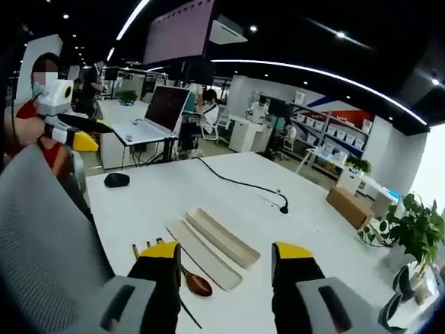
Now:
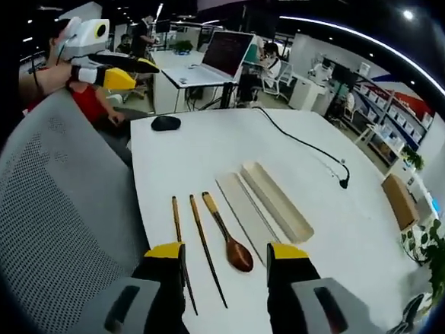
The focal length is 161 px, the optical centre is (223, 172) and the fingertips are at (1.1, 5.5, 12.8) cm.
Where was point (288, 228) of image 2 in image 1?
[236, 256]
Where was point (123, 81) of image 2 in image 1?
[88, 144]
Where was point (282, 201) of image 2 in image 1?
[226, 236]
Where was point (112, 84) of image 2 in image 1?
[79, 146]
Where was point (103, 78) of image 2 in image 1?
[72, 140]
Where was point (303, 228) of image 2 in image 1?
[249, 254]
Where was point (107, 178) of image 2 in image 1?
[73, 228]
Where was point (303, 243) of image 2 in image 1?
[252, 265]
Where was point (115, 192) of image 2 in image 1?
[80, 240]
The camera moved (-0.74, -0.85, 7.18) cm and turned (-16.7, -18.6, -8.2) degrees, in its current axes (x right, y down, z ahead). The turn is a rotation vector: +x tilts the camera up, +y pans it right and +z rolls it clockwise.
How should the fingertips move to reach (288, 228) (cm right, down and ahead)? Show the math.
Match in image 1: (236, 256)
Lens distortion: too large to triangulate
Estimated depth: about 30.6 cm
Right of the camera: about 13.9 cm
Down from the camera: about 11.8 cm
From the fingertips = (right, down, depth) - fingertips = (13.9, 11.8, 30.6) - (1.1, 5.5, 12.8) = (12.8, 6.3, 17.8) cm
Would closing now pinch that exact spot? no
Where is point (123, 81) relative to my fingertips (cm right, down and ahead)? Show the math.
Match in image 1: (88, 144)
Lens distortion: too large to triangulate
Estimated depth: about 15.0 cm
Right of the camera: about -12.6 cm
Down from the camera: about -11.6 cm
From the fingertips = (right, down, depth) - fingertips = (-12.6, -11.6, 15.0) - (1.1, 5.5, 12.8) = (-13.7, -17.1, 2.2) cm
Would closing now pinch that exact spot? no
